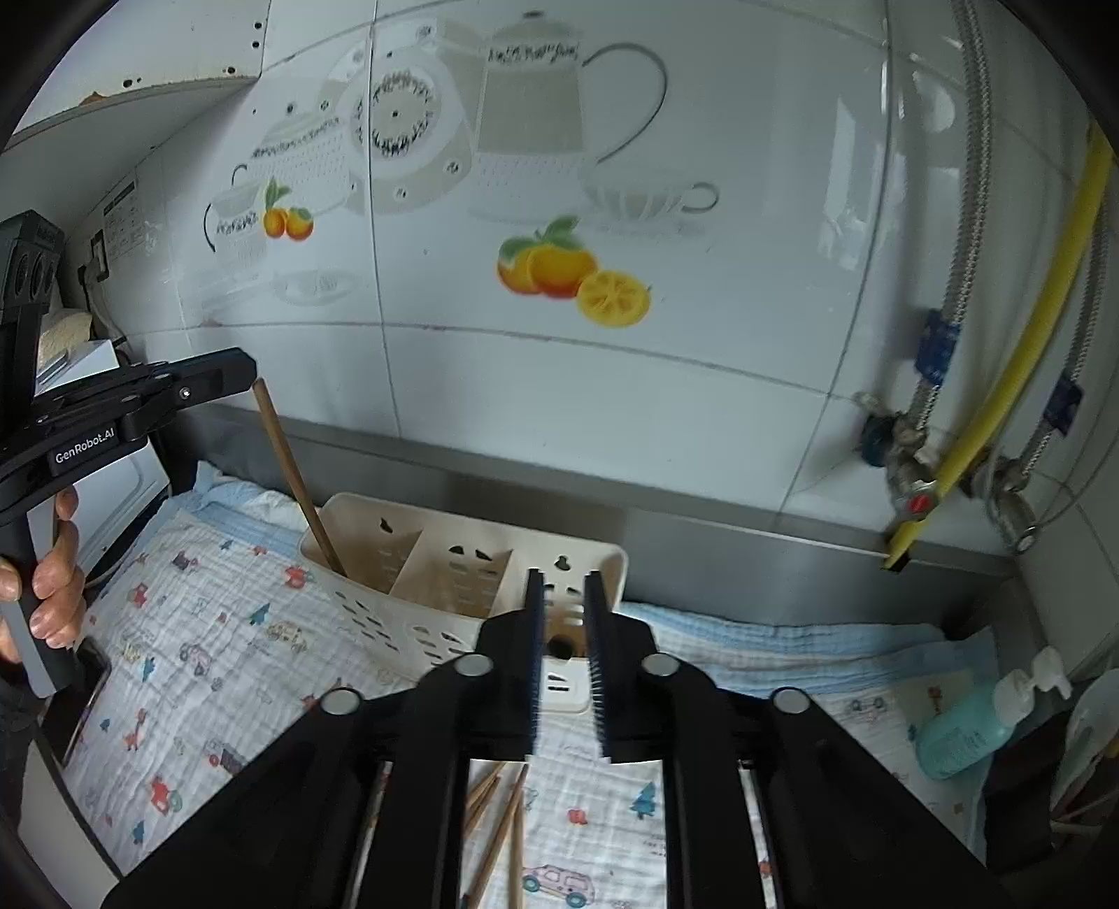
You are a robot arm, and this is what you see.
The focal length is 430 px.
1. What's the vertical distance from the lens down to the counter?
32.9 cm.
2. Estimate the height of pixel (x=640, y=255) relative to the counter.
28.1 cm.
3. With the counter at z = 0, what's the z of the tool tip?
21.7 cm.
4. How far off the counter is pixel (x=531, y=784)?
0.0 cm.
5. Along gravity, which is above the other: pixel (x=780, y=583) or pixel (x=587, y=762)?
Pixel (x=780, y=583).
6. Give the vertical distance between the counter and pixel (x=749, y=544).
9.4 cm.
